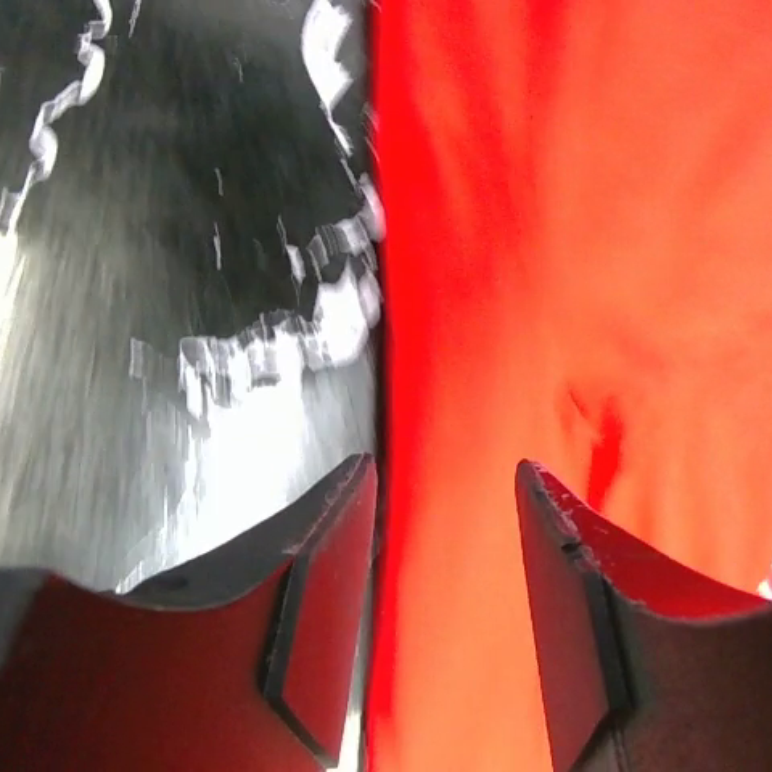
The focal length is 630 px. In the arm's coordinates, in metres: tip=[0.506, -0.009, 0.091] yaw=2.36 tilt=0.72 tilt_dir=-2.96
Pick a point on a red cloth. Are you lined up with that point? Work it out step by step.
Red cloth: pixel (637, 188)
Spot straight below the gripper: (347, 388)
Gap right in the image ~ 0.113 m
Gap up in the image ~ 0.067 m
Image right, in the arm's axes = (cos(yaw), sin(yaw)) = (cos(2.36), sin(2.36)) = (-0.710, 0.704)
Image up, in the arm's axes = (-sin(yaw), cos(yaw)) = (-0.704, -0.710)
Move = gap right * image right + gap up * image up = 0.113 * (-0.710, 0.704) + 0.067 * (-0.704, -0.710) = (-0.127, 0.032) m
Target = tip + move = (0.506, -0.009) + (-0.127, 0.032) = (0.379, 0.023) m
Distance to move = sqrt((-0.127)**2 + 0.032**2) = 0.131 m
Lined up (within 0.02 m)? 0.131 >= 0.02, so no
